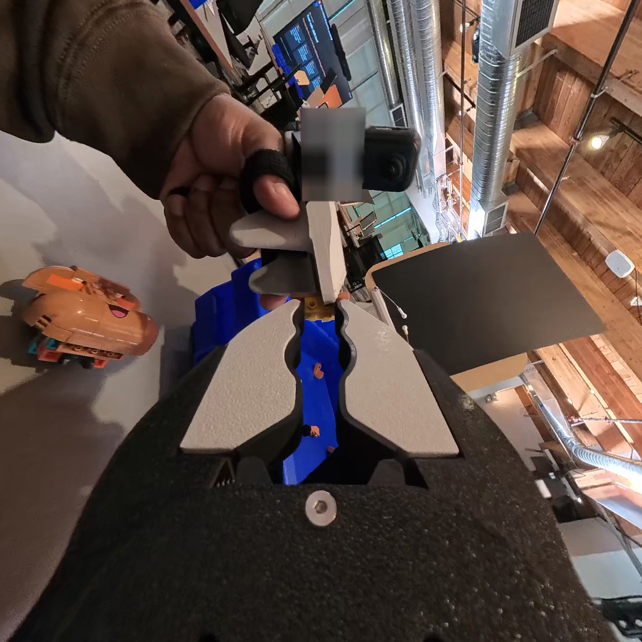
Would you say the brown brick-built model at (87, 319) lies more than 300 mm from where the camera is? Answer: No.
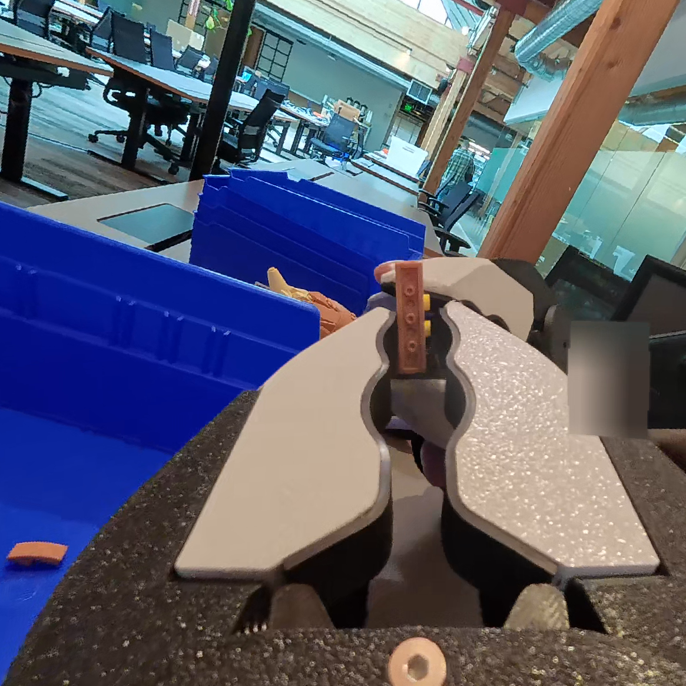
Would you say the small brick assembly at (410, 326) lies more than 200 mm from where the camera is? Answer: No.
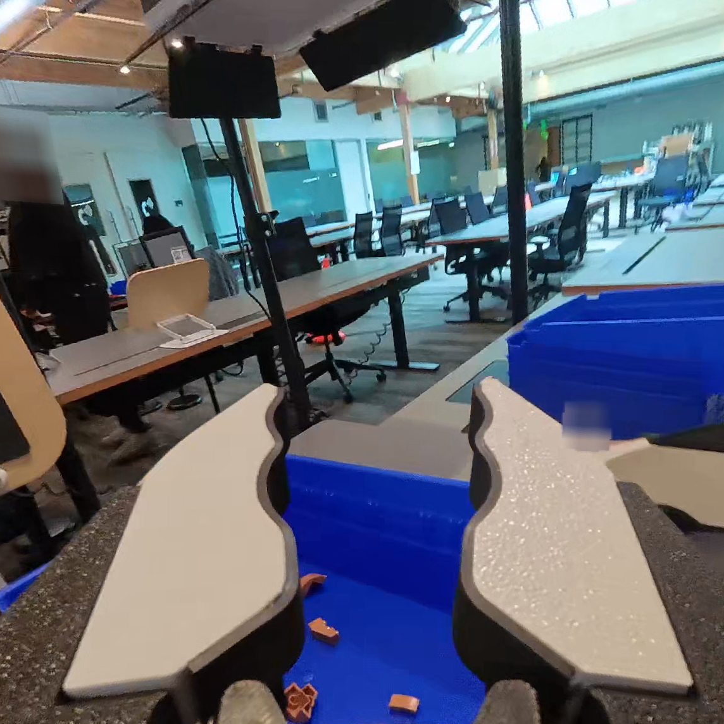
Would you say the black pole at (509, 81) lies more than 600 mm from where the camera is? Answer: Yes.
